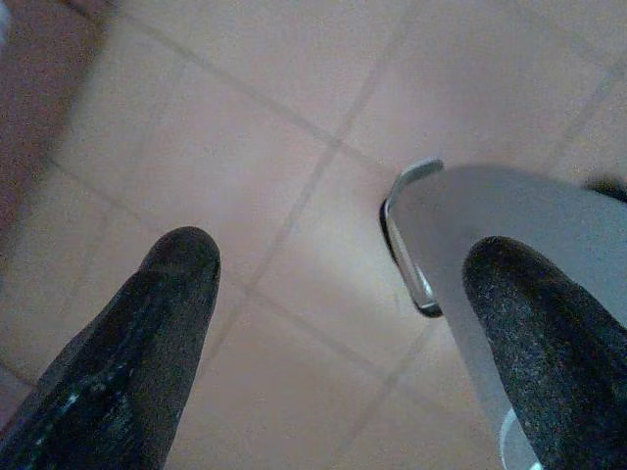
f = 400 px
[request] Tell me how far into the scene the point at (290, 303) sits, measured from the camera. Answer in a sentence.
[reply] The camera sees the point at (290, 303) at a depth of 68.3 centimeters.
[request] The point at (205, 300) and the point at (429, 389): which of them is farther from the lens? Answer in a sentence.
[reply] Comparing the point at (205, 300) with the point at (429, 389), the object at greater depth is the point at (429, 389).
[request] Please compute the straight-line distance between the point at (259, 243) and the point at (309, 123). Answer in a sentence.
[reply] The distance of the point at (259, 243) from the point at (309, 123) is about 21.0 centimeters.
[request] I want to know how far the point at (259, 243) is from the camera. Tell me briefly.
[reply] The point at (259, 243) is at a depth of 66.9 centimeters.
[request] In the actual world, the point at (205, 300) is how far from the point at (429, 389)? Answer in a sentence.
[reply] The point at (205, 300) and the point at (429, 389) are 66.1 centimeters apart.
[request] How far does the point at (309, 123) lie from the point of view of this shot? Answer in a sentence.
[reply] The point at (309, 123) lies at roughly 62.0 centimeters from the camera.
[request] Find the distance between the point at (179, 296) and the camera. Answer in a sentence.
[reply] The range from the camera to the point at (179, 296) is 7.3 centimeters.
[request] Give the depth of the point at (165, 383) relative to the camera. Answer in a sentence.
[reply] From where the picture was taken, the point at (165, 383) is about 6.8 centimeters away.
